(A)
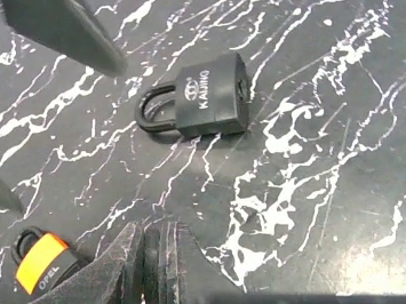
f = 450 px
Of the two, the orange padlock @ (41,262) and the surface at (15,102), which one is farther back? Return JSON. {"value": "surface at (15,102)"}
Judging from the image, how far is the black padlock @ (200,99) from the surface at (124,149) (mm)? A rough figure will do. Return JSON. {"value_mm": 80}
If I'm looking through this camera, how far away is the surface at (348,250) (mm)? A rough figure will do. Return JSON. {"value_mm": 272}
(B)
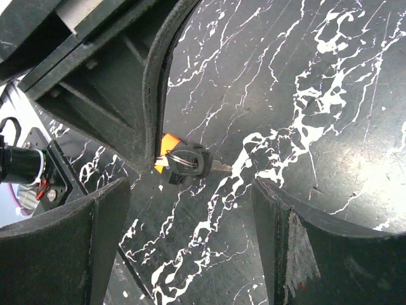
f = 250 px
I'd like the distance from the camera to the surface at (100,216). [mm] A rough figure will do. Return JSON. {"value_mm": 102}
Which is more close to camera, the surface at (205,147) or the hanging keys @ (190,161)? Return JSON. {"value": "hanging keys @ (190,161)"}
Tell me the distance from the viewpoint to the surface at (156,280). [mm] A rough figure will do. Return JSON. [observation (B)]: {"value_mm": 277}
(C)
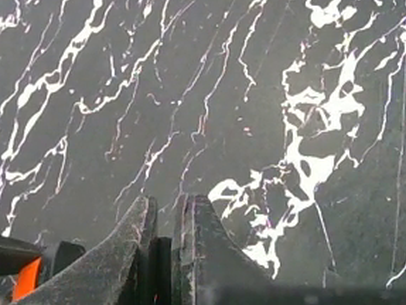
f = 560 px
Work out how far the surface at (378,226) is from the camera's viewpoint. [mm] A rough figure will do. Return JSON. {"value_mm": 245}
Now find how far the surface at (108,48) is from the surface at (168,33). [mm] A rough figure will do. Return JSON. {"value_mm": 56}
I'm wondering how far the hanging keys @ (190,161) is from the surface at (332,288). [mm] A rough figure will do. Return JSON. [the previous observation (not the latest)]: {"value_mm": 112}
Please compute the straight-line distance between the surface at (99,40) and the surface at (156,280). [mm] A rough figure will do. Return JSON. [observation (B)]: {"value_mm": 258}
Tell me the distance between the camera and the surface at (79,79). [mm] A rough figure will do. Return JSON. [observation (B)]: {"value_mm": 122}
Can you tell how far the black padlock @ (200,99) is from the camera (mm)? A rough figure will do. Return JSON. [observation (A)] {"value_mm": 320}
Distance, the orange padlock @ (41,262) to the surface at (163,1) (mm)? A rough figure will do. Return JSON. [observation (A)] {"value_mm": 248}
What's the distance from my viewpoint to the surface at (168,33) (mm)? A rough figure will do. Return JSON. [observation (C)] {"value_mm": 357}
